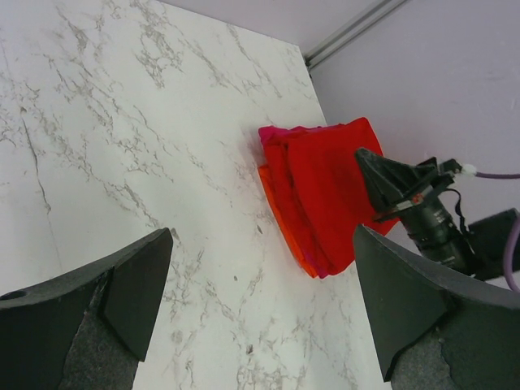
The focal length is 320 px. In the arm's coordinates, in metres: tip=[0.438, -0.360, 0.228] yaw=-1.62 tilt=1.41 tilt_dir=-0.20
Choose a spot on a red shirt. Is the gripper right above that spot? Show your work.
Red shirt: pixel (325, 183)
Where the gripper would land: (109, 295)
Error right in the picture ≈ 0.238 m
Error up in the picture ≈ 0.173 m
Picture right, in the arm's axes = (cos(yaw), sin(yaw)) = (cos(-1.62), sin(-1.62)) = (-0.049, -0.999)
Picture up, in the arm's axes = (-sin(yaw), cos(yaw)) = (0.999, -0.049)
Move = error right · picture right + error up · picture up = 0.238 · (-0.049, -0.999) + 0.173 · (0.999, -0.049) = (0.161, -0.246) m
Goal = tip + move = (0.438, -0.360) + (0.161, -0.246) = (0.599, -0.606) m
Distance to move = √(0.161² + (-0.246)²) = 0.294 m
Lined up (within 0.02 m)? 0.294 ≥ 0.02, so no
